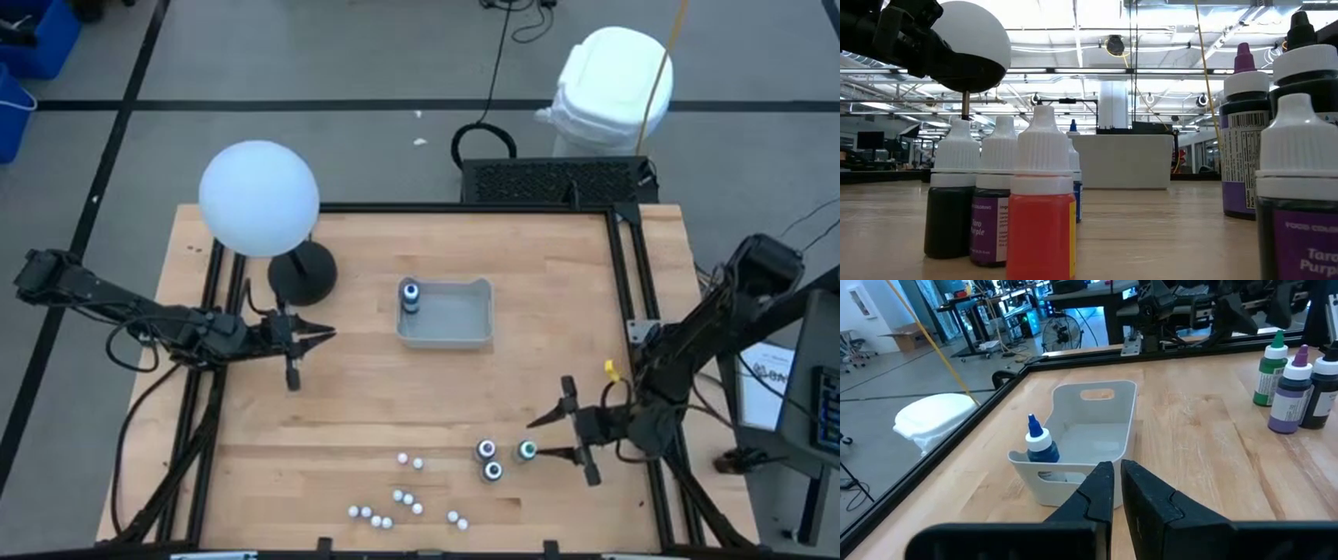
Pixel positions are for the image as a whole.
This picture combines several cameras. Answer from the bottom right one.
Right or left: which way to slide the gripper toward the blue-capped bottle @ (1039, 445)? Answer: Left.
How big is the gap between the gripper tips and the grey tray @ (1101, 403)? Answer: 34.0 cm.
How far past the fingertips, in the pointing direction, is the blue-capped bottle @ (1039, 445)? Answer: 15.5 cm.
